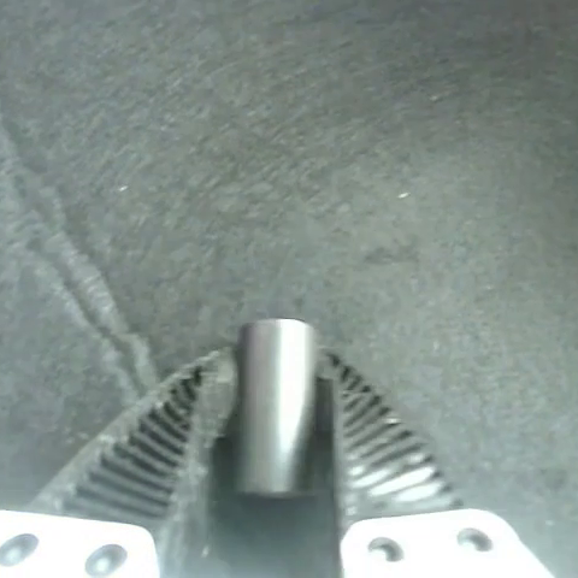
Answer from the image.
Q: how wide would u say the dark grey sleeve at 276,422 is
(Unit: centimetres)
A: 1.5 centimetres.
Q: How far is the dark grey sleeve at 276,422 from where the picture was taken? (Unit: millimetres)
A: 105 millimetres.
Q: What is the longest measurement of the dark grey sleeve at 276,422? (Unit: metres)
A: 0.033 metres.
